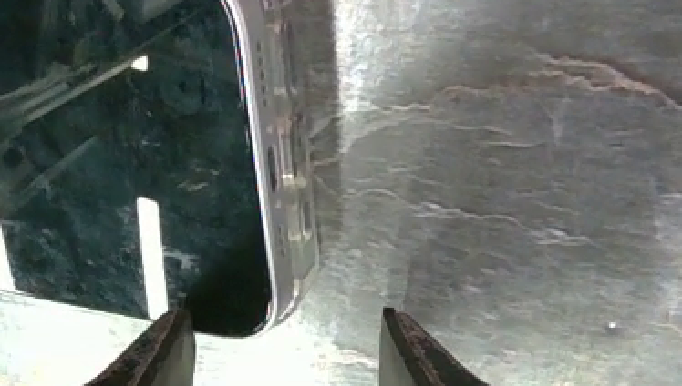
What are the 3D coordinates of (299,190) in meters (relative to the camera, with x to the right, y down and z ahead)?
(-0.007, 0.000, 0.140)

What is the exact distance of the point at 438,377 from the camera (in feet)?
0.347

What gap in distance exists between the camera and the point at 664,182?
12.8 centimetres

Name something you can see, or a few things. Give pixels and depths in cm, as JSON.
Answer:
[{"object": "phone", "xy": [0, 142], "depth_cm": 14.7}]

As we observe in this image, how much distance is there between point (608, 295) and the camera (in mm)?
139

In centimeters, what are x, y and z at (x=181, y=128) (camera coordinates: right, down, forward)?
(-2.7, -1.1, 13.1)

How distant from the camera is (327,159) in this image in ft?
0.474

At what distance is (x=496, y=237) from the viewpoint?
14.1 cm

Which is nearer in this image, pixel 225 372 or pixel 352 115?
pixel 352 115

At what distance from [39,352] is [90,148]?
0.079 m

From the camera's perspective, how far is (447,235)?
0.143 metres

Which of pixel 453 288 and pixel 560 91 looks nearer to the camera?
pixel 560 91

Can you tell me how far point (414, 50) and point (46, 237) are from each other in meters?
0.081

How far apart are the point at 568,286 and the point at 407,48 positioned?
0.051 meters

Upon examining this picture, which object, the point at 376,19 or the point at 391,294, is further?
the point at 391,294

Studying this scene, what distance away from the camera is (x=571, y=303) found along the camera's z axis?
14.2cm

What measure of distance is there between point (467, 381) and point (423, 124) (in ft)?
0.157

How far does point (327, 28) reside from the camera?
5.26 inches
